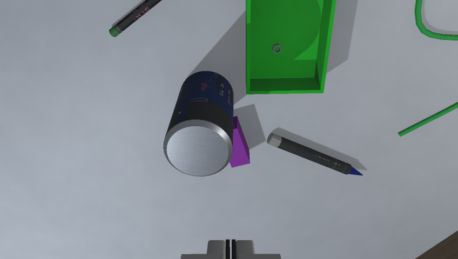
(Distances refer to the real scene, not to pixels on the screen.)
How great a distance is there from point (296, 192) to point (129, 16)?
0.333 m

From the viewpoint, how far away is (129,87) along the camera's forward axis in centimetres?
41.0

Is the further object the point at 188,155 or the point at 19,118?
the point at 19,118

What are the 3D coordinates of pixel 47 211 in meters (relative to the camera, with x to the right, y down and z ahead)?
(-0.290, 0.131, 0.530)

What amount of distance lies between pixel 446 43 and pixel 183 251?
49.4 cm

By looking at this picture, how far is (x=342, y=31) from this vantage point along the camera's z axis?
368mm

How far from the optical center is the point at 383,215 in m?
0.522

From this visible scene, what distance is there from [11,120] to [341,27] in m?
0.432

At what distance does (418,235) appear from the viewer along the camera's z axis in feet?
1.789

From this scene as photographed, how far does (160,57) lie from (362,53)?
234mm

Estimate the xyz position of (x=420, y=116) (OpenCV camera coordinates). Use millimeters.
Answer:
(246, -16, 425)

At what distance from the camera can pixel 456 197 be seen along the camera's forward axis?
497mm

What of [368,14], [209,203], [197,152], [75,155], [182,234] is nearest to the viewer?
[197,152]

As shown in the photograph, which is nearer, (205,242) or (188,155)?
(188,155)

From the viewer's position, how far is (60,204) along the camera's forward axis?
522 mm

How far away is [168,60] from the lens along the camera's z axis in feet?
1.279

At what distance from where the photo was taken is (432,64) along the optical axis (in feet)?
1.270
